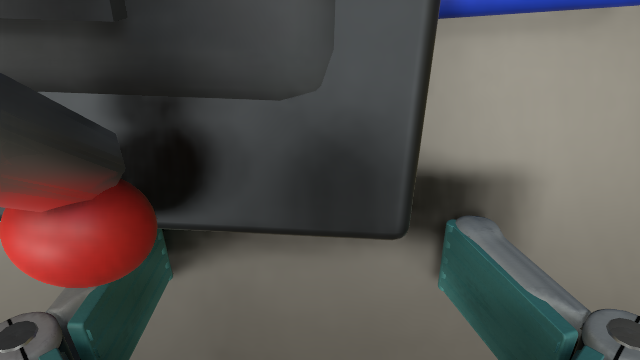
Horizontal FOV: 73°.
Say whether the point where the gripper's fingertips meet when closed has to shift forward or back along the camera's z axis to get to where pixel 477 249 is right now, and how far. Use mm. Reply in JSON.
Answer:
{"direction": "back", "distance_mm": 24}

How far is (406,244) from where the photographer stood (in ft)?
0.430

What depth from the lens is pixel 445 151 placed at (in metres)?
0.116

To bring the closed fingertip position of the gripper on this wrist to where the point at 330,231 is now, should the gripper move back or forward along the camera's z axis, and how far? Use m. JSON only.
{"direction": "back", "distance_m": 0.035}

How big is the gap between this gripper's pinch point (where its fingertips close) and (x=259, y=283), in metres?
0.024

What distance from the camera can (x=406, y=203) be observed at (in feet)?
0.316

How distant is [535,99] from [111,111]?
9.9 cm

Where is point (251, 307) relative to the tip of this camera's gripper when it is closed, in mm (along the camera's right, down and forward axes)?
(-22, 24, 11)

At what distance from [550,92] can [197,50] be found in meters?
0.085

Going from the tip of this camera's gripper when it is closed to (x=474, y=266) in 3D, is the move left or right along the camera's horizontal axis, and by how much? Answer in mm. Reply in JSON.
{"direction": "right", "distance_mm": 41}

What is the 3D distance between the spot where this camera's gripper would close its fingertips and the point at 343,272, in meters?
0.013

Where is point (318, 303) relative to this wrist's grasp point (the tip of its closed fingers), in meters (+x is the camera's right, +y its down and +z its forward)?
(0.001, 0.022, 0.009)

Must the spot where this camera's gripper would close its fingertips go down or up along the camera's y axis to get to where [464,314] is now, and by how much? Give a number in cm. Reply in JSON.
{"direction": "down", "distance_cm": 1.8}

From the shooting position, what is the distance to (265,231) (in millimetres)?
102

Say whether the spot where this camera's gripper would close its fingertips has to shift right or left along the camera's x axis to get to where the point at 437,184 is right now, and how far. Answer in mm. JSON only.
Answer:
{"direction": "right", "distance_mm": 34}

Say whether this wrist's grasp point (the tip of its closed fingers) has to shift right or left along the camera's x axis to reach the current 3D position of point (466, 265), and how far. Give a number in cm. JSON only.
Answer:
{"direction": "right", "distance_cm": 4.1}

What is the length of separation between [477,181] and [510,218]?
0.016 metres

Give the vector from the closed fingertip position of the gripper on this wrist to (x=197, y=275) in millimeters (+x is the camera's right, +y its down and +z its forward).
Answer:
(-39, 12, 6)

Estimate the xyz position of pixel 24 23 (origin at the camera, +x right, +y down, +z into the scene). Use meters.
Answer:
(-0.053, -0.028, 0.077)

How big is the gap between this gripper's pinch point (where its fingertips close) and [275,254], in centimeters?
1.3
